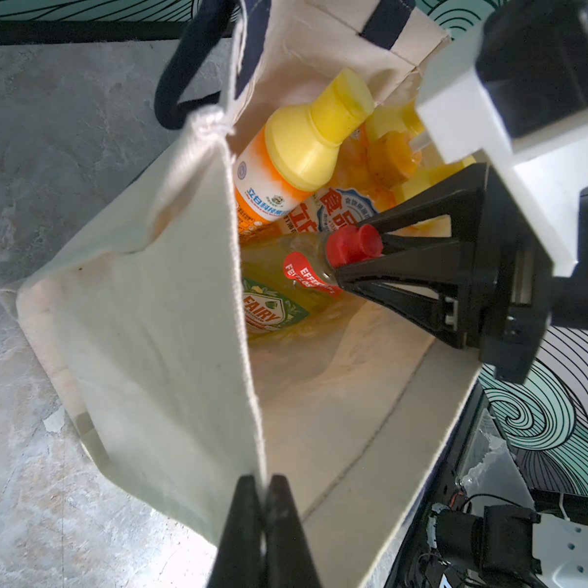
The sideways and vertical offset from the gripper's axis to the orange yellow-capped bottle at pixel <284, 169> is 0.017 metres to the right and 0.062 metres up.
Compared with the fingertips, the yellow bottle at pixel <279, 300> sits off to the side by 0.017 metres to the right.
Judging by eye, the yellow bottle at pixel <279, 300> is 0.264 metres from the camera.
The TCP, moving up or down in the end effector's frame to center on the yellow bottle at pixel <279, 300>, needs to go 0.031 metres down.
